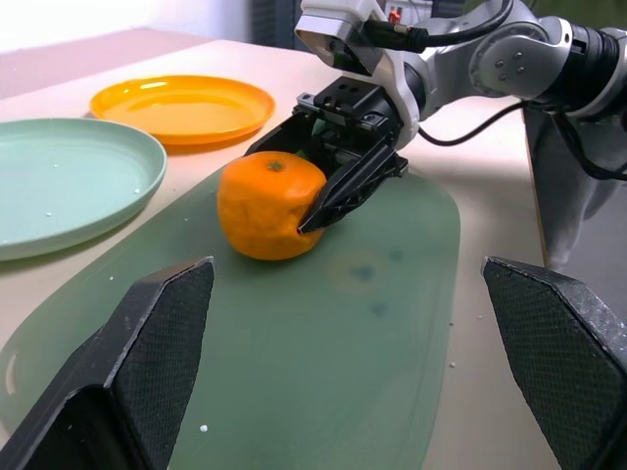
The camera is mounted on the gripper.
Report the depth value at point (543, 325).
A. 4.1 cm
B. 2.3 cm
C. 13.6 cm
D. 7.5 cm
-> D
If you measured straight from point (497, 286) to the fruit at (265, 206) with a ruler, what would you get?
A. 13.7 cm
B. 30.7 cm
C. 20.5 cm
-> A
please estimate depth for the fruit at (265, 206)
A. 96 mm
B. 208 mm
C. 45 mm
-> B
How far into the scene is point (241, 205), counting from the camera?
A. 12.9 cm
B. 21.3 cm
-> B
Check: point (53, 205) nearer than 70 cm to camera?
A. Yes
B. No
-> A
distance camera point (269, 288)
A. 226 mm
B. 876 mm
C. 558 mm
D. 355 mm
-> A
